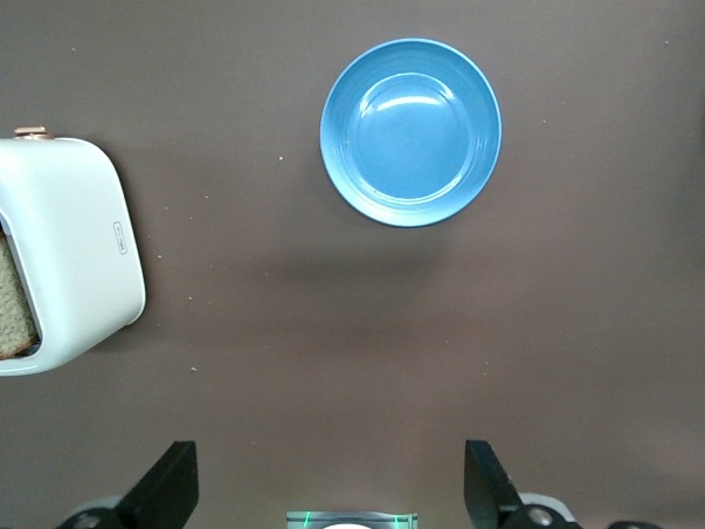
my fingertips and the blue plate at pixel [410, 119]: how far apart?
425 mm.
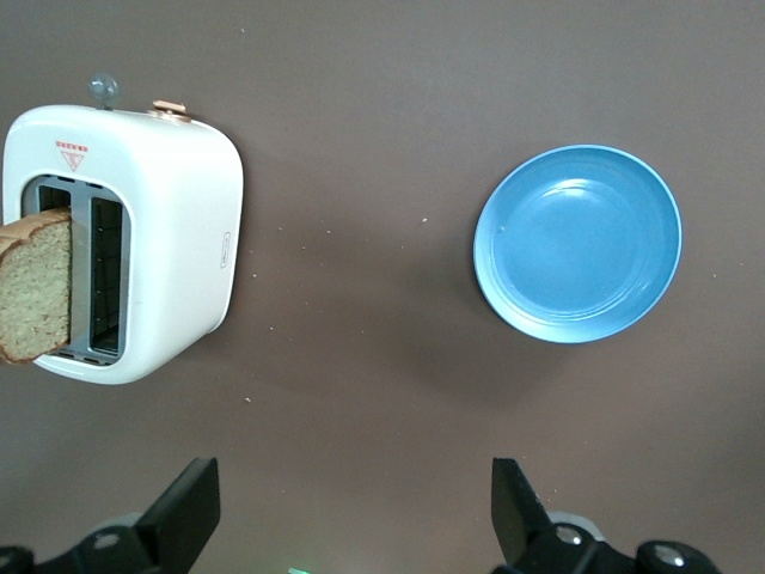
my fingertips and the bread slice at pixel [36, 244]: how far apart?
305 mm.
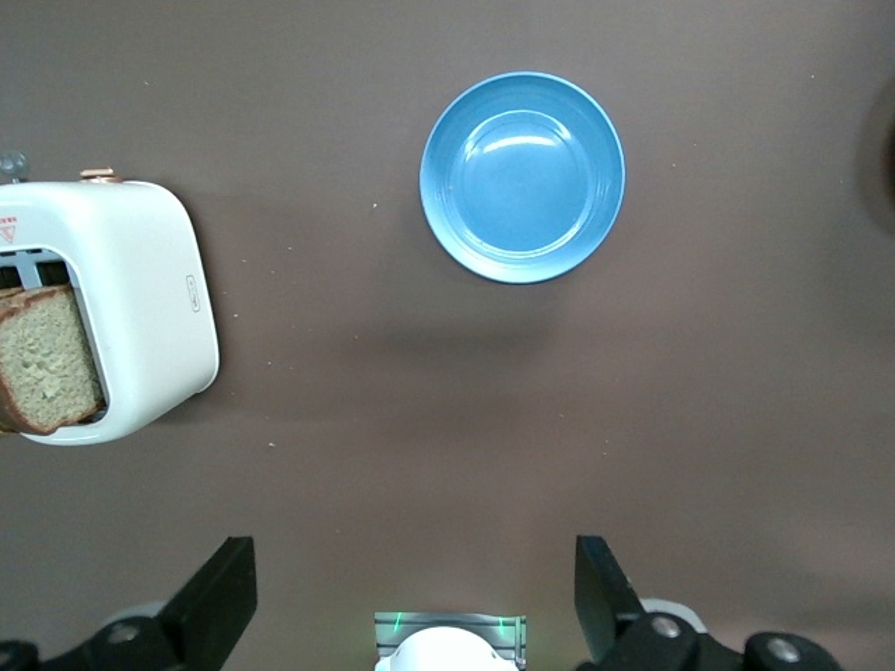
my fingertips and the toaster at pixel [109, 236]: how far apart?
420 mm.
